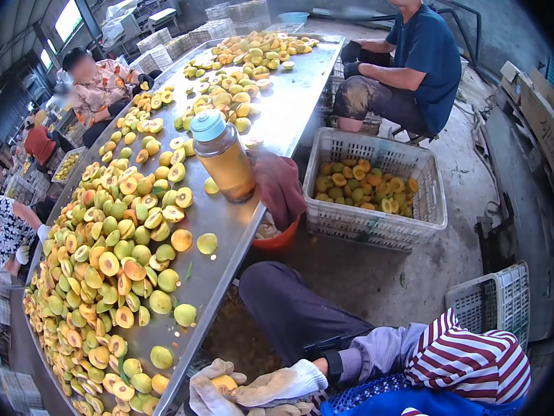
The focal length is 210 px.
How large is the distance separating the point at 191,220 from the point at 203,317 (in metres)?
0.269

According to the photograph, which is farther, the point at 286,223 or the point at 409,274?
the point at 409,274

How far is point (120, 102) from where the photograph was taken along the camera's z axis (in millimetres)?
942

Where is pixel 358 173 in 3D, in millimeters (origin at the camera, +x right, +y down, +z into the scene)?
(341, -142, 835)

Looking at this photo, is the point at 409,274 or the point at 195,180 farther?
the point at 409,274

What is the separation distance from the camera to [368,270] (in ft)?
2.580

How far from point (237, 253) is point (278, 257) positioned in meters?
0.422

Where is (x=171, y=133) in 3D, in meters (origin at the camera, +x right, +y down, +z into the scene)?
(-0.422, -0.300, 0.743)

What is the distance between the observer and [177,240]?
19.37 inches

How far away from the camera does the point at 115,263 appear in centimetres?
41.7

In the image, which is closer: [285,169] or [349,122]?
[285,169]

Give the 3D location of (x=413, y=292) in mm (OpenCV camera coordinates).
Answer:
(593, 363, 724)

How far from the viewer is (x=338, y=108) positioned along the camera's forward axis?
2.335ft

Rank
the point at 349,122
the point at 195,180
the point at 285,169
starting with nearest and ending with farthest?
1. the point at 285,169
2. the point at 195,180
3. the point at 349,122

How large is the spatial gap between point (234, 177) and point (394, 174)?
30.47 inches

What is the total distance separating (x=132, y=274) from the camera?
40.0cm

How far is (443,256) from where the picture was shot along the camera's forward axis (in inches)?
29.55

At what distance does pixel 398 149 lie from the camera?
0.757 m

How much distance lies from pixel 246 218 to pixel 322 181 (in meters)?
0.456

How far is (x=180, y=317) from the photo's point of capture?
1.323 ft

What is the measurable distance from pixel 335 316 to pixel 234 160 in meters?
0.368

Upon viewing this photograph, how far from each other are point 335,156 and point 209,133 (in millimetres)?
700

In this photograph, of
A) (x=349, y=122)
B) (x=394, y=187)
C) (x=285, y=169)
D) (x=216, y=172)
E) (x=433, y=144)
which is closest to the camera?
(x=216, y=172)
